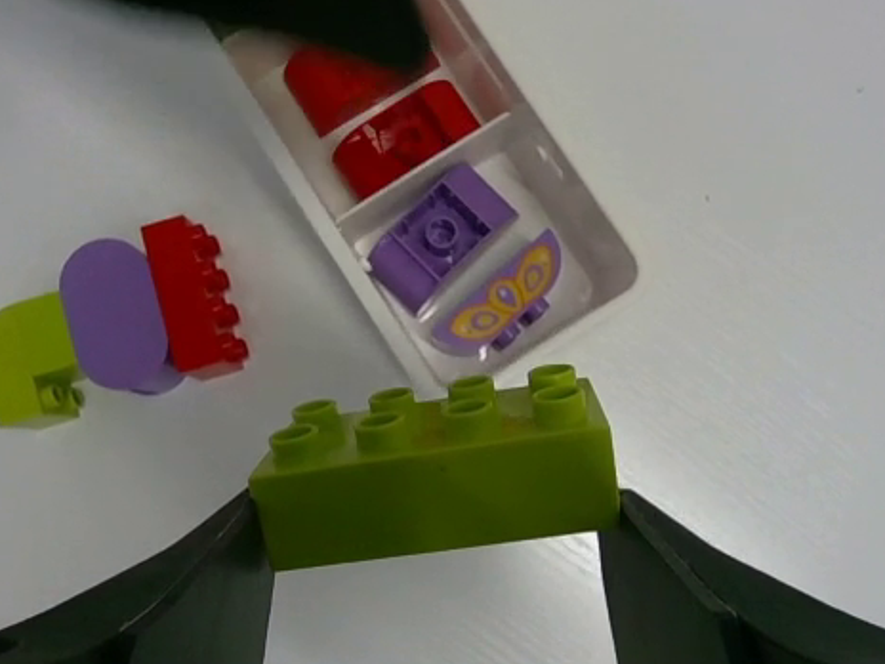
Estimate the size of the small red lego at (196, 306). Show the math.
Actual size ~ 6.6 cm
Edges: (173, 217), (215, 376)
Apparent size = sqrt((215 - 173)**2 + (376 - 217)**2) = 164 px
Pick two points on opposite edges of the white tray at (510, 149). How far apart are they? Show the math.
Actual size ~ 9.4 cm
Edges: (320, 239), (528, 104)
Apparent size = sqrt((528 - 320)**2 + (239 - 104)**2) = 248 px
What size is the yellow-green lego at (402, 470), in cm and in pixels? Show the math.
Actual size ~ 6.2 cm
Edges: (250, 491), (611, 443)
Apparent size = sqrt((611 - 250)**2 + (491 - 443)**2) = 364 px
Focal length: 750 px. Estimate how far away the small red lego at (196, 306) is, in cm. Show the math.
Depth = focal length * actual size / apparent size = 750 * 6.6 / 164 = 30.2 cm
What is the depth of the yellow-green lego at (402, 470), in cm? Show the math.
Depth = focal length * actual size / apparent size = 750 * 6.2 / 364 = 12.8 cm
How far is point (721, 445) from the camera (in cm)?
32.5
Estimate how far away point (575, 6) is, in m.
0.341
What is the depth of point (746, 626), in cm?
7.9
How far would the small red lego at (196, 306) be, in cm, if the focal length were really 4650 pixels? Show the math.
Depth = focal length * actual size / apparent size = 4650 * 6.6 / 164 = 187.1 cm
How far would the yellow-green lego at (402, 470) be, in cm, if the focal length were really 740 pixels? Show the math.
Depth = focal length * actual size / apparent size = 740 * 6.2 / 364 = 12.6 cm
